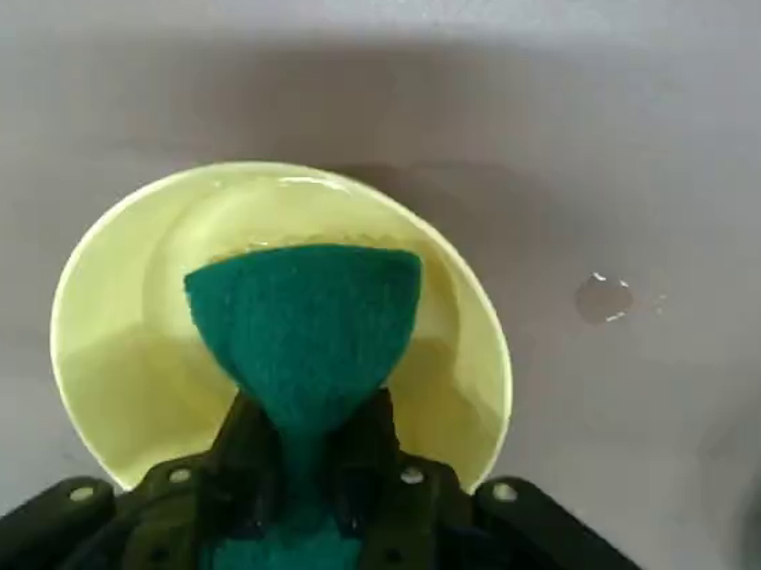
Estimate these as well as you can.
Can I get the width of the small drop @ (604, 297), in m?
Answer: 0.018
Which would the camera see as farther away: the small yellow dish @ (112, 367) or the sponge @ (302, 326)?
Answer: small yellow dish
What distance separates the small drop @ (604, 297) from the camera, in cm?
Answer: 16.4
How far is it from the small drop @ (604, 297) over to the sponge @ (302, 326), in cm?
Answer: 9.8
